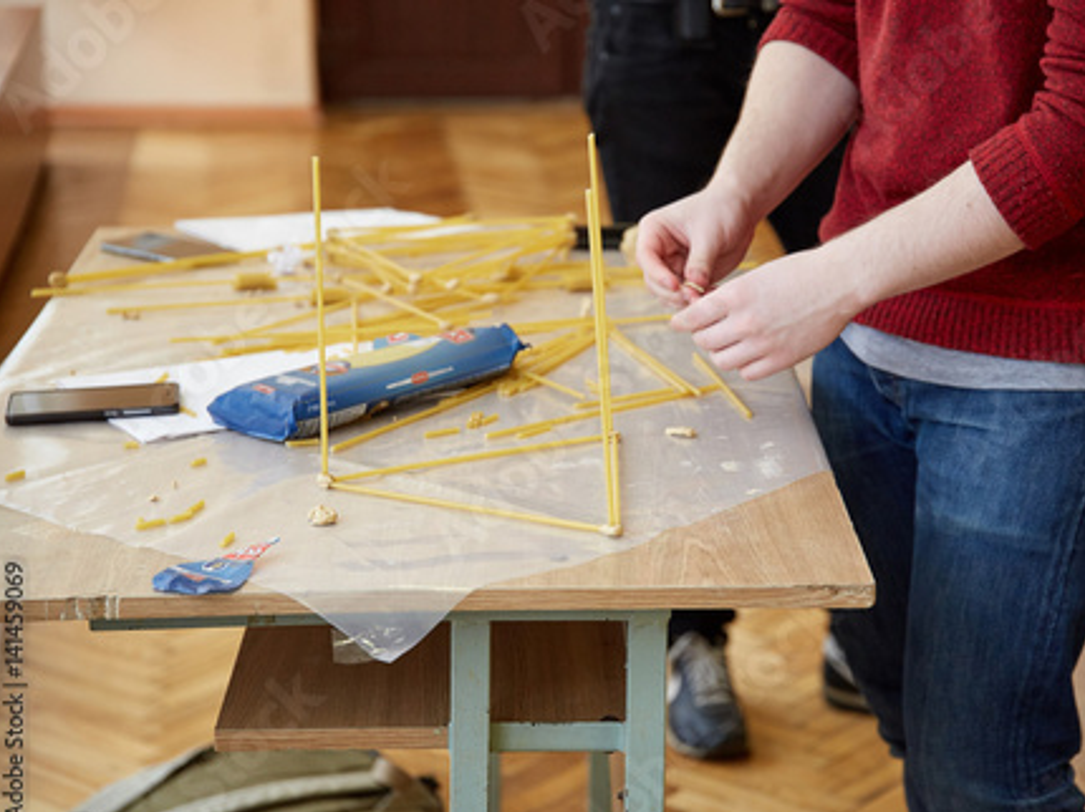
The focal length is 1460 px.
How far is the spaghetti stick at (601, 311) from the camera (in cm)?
109.4
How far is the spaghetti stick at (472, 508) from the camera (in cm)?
103.7
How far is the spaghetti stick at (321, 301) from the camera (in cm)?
113.4
